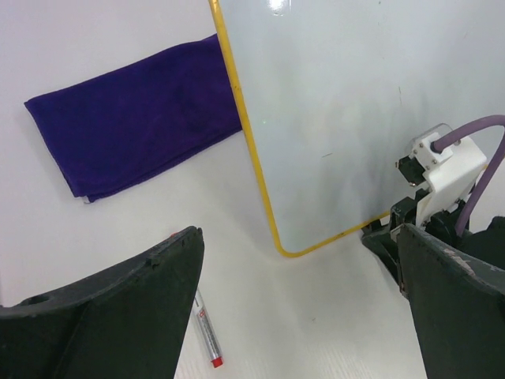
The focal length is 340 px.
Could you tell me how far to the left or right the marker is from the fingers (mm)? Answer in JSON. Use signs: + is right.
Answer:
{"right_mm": -103}
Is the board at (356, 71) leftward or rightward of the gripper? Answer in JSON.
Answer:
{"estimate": "right"}
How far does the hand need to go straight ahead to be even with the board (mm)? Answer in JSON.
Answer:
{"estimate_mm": 173}
